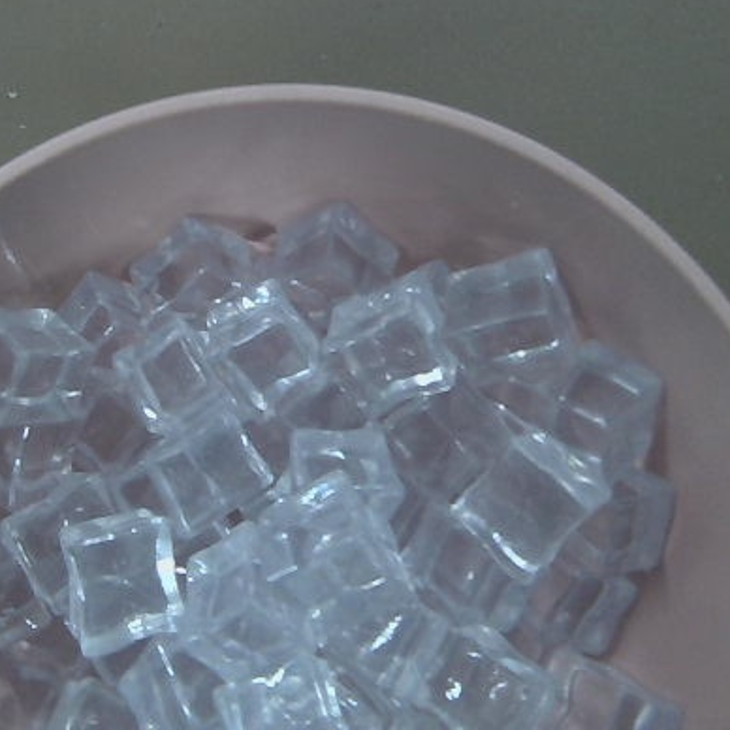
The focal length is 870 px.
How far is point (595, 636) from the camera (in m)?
0.207
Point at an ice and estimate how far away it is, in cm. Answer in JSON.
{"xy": [123, 587], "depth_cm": 18.7}
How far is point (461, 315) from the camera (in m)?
0.199
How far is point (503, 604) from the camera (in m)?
0.198
